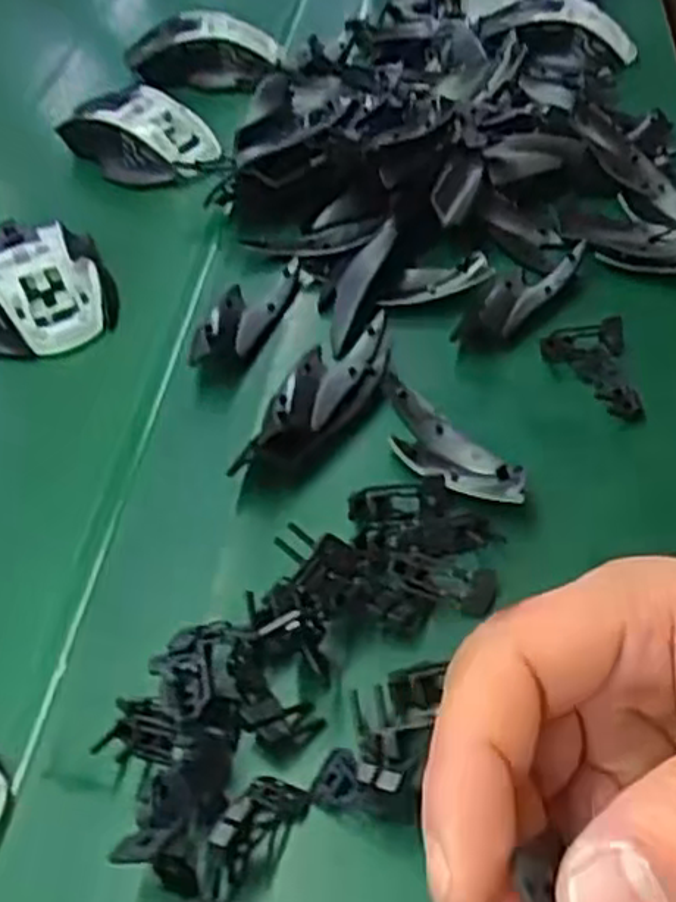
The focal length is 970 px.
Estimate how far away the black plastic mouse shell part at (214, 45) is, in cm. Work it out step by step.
Endpoints: (130, 46), (282, 59)
Real size ≈ 11.1 cm
Size in pixels = √((282 − 130)² + (59 − 46)²) = 153 px
Distance = focal length × real size / size in pixels = 970 × 11.1 / 153 = 70.4 cm
